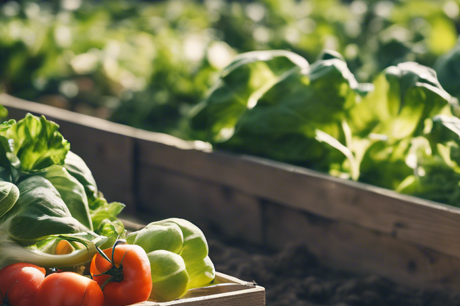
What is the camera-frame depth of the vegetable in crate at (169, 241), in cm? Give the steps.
Opposite edges: (145, 226), (212, 280)
Physical span across the line of sight ~ 11.7 cm
Span in pixels = sqrt((212 - 145)**2 + (280 - 226)**2) = 86 px
Focal length ~ 1490 px
Distance from the camera = focal length * physical span / span in pixels = 1490 * 11.7 / 86 = 202.7 cm
